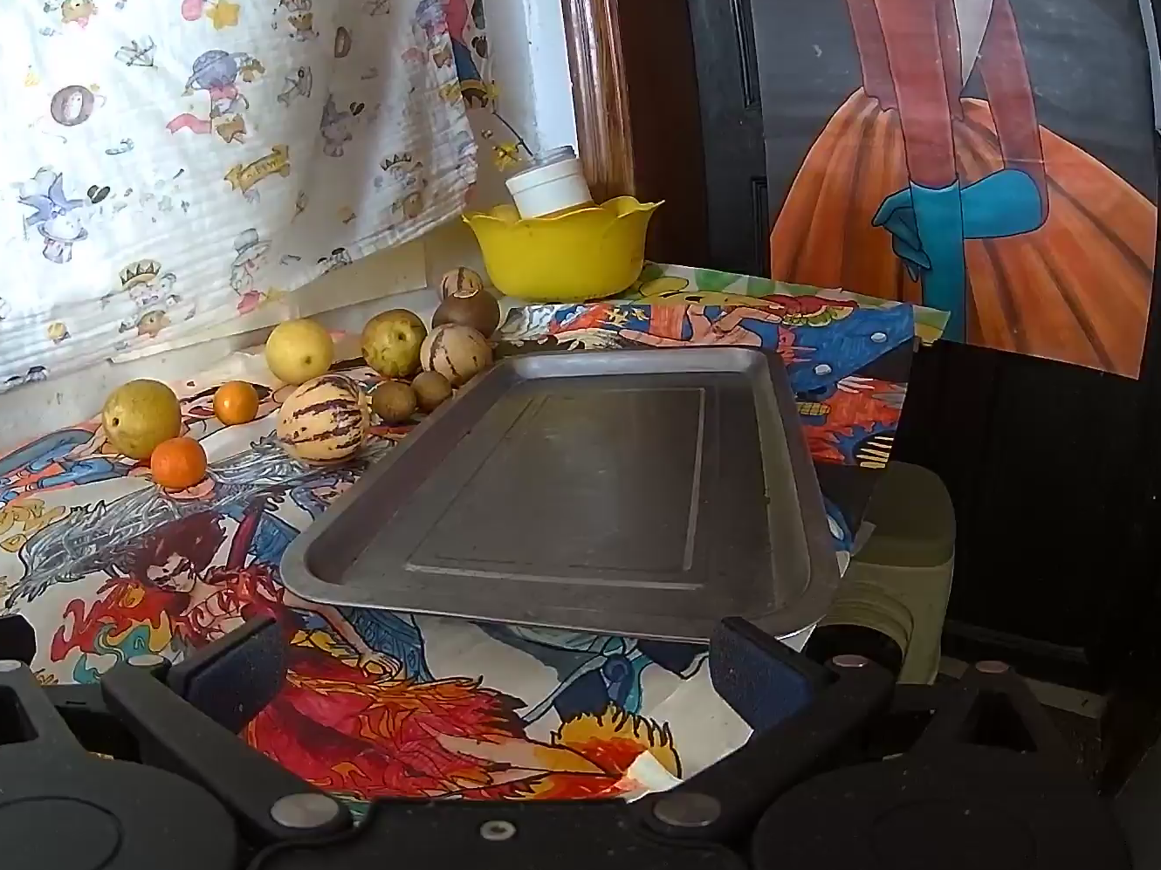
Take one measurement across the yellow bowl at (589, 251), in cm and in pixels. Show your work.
True size ~ 16.9 cm
Opposite edges: (484, 257), (644, 246)
Apparent size = sqrt((644 - 484)**2 + (257 - 246)**2) = 160 px
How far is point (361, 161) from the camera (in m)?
0.597
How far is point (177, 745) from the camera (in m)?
0.064
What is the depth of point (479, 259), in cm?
76.4
